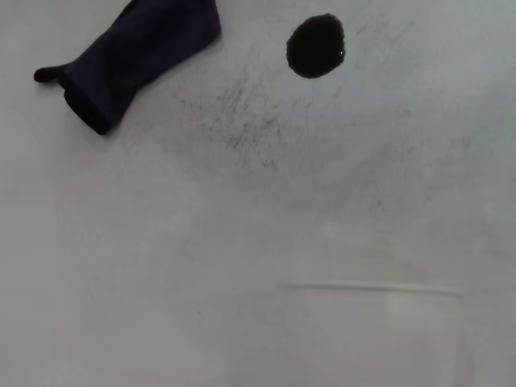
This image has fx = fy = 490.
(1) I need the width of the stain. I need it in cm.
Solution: around 3.4 cm
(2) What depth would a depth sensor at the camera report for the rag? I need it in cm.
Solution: around 32.0 cm
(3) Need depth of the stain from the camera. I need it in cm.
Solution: around 27.8 cm
